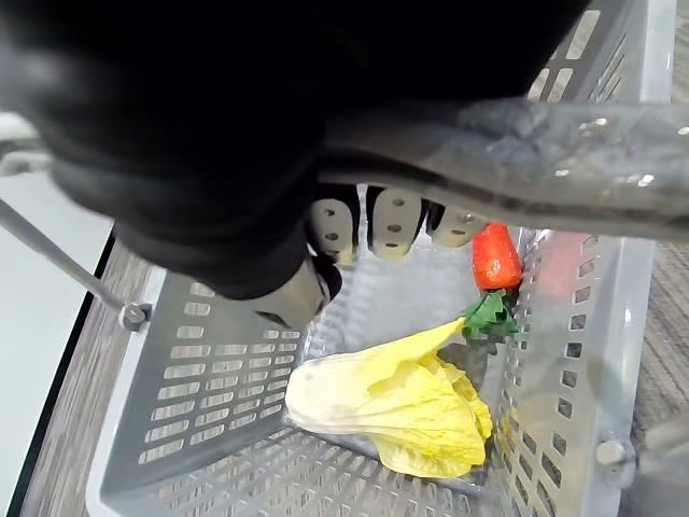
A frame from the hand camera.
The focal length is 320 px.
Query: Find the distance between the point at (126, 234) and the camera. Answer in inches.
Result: approx. 2.4 in
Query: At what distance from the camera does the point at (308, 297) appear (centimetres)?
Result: approx. 10.1 cm
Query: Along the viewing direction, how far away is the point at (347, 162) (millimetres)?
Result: approx. 63 mm
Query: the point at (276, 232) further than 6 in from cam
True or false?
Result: false
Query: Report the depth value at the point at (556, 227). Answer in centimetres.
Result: approx. 5.8 cm
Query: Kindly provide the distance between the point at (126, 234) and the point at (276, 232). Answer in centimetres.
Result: approx. 2.8 cm
